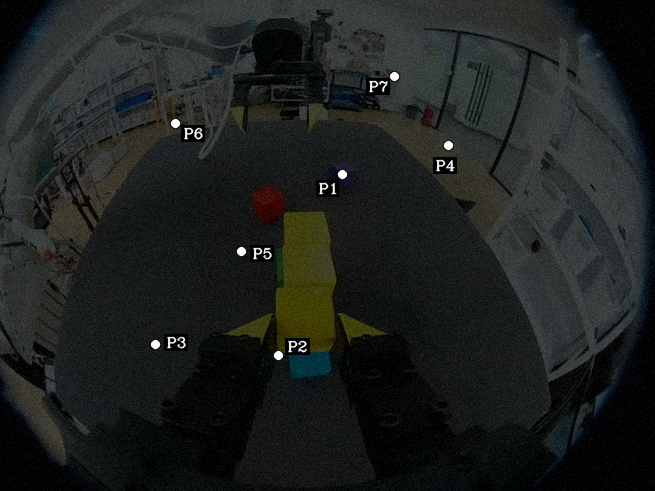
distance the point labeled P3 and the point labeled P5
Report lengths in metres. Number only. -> 0.145
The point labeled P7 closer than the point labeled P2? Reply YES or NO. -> NO
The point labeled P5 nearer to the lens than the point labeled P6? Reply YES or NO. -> YES
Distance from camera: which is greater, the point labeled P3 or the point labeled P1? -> point labeled P1
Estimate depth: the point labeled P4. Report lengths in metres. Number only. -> 2.964
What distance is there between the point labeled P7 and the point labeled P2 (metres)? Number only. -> 5.179
